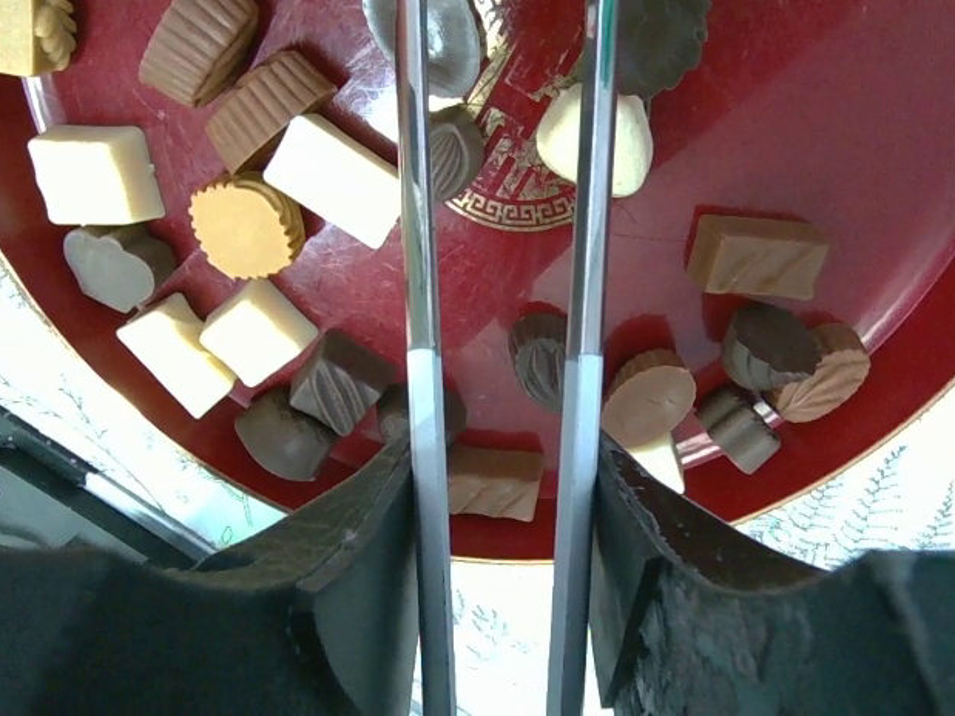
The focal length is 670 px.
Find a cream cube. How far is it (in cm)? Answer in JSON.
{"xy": [259, 330], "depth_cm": 20.4}
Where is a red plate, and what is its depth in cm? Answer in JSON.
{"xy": [900, 110], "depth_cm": 18.6}
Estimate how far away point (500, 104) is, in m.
0.184
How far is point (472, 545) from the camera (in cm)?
23.8
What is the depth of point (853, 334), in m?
0.214
